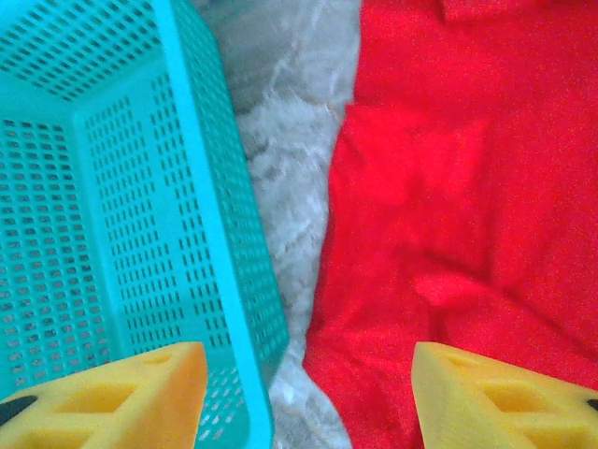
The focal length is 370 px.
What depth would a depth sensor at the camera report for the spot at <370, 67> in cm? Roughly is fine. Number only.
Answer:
26
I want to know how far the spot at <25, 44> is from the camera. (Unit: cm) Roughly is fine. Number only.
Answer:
30
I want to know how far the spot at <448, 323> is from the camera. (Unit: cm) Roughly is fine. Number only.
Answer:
24
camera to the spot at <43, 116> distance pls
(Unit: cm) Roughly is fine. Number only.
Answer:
36
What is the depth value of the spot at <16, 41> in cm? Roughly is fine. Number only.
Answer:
29
